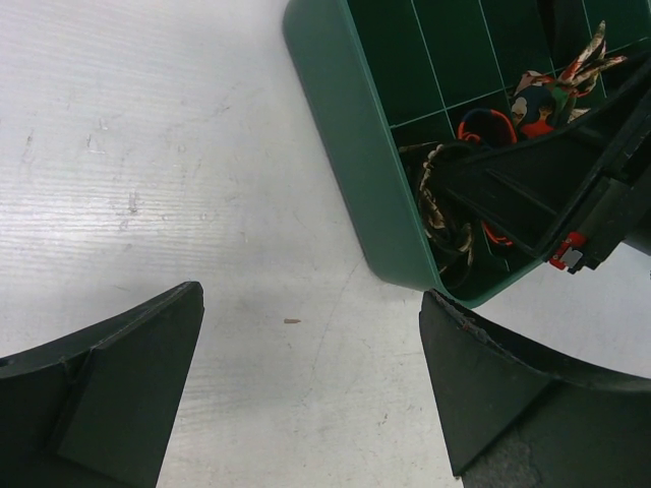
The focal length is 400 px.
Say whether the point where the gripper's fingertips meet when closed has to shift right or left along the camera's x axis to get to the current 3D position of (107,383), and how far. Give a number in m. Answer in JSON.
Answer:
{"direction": "left", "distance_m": 0.042}

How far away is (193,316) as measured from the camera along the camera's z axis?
0.14 metres

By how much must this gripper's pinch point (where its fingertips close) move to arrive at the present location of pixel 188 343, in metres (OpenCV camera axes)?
(-0.041, 0.015, -0.013)

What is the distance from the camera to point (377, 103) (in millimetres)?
205

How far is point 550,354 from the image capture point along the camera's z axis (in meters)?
0.09

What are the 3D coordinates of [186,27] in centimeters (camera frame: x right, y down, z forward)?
(-8.6, -13.9, 25.0)

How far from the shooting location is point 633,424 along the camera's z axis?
0.157 feet

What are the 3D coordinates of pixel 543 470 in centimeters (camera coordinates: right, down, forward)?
(3.8, 3.8, 6.7)

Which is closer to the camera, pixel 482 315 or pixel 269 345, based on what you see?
pixel 269 345

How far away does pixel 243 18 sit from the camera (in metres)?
0.27

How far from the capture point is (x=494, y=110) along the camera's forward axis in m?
0.27

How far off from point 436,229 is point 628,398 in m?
0.21

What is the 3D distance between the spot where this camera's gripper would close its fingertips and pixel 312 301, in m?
0.14

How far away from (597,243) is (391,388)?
0.19 meters

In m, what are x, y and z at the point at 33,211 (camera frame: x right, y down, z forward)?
(-0.157, -0.020, 0.214)

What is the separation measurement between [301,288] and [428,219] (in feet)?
0.32

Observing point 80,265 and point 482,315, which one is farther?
point 482,315

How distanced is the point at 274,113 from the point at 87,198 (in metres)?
0.13

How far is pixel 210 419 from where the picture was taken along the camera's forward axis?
253mm

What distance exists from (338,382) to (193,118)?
0.21 m

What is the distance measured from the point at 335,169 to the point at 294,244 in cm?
6.2

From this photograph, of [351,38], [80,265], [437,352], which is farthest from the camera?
[80,265]

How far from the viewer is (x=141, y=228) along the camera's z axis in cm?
23.8

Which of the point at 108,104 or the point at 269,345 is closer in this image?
the point at 108,104

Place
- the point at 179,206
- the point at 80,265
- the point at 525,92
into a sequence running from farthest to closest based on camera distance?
the point at 525,92 → the point at 179,206 → the point at 80,265

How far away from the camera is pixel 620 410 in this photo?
48 millimetres

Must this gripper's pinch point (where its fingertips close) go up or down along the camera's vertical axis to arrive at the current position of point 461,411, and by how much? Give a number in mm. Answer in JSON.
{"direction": "down", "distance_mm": 25}
